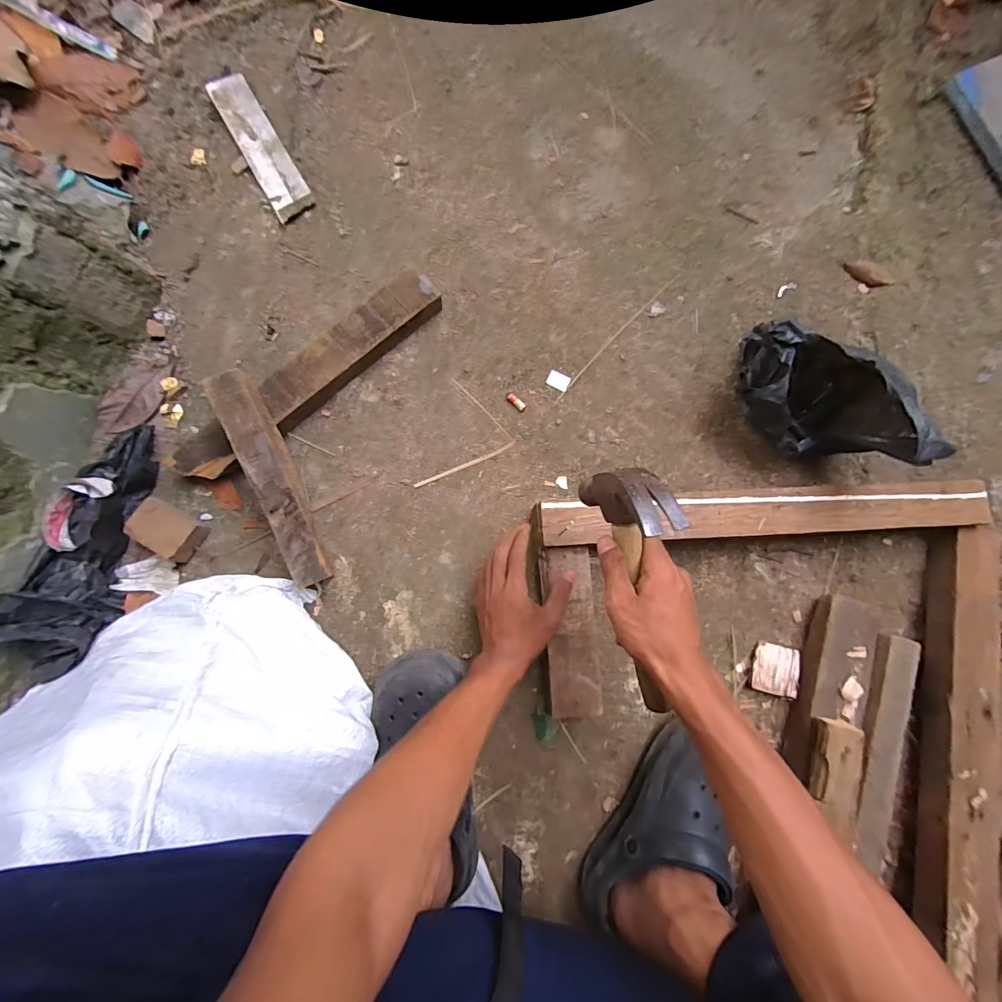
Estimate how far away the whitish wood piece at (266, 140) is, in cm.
61.4
